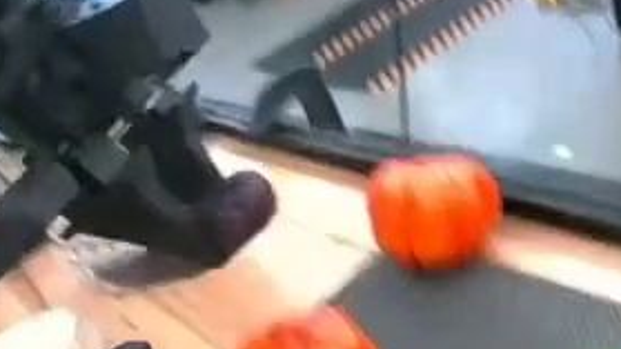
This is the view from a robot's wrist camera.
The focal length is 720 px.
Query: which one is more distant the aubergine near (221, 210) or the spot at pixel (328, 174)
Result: spot at pixel (328, 174)
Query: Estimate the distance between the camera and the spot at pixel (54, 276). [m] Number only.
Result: 0.61
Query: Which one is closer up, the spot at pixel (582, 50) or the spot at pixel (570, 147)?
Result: spot at pixel (570, 147)
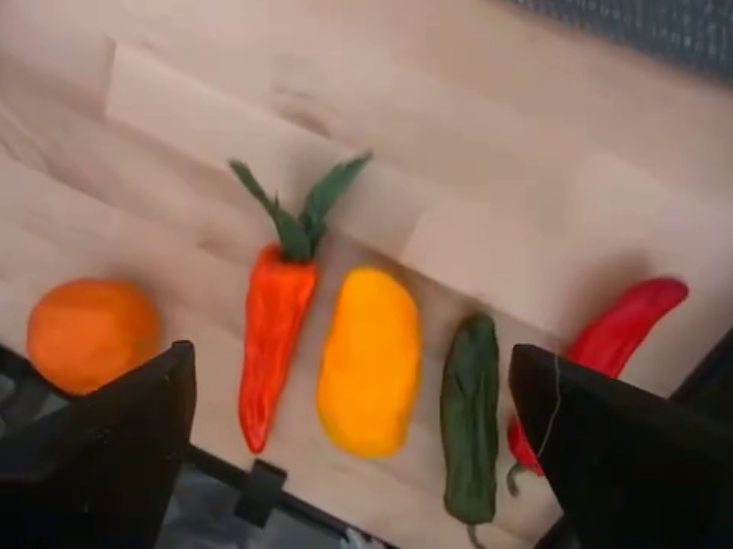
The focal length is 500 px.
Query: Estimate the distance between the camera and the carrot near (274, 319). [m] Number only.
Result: 0.27
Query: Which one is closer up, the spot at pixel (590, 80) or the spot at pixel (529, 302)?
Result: spot at pixel (590, 80)
